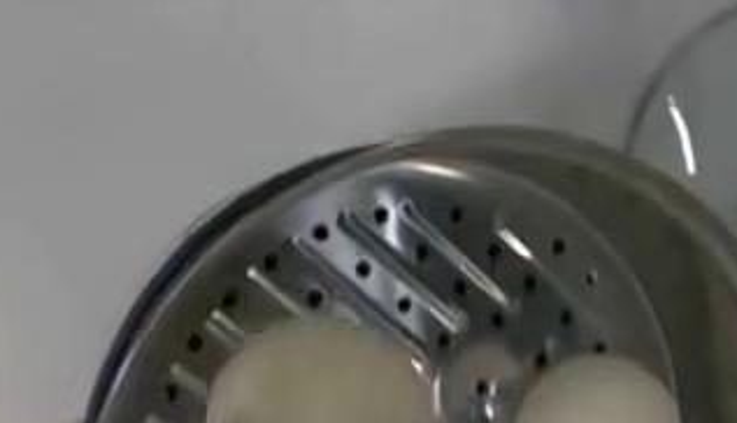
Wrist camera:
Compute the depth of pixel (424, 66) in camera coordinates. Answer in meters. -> 0.506m.
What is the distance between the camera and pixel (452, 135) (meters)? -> 0.270m.
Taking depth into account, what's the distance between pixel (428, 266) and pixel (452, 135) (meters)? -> 0.085m.
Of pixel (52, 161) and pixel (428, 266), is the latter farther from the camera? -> No.
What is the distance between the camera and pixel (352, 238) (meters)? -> 0.327m.
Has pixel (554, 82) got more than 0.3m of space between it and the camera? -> Yes.
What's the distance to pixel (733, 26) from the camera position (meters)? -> 0.589m.
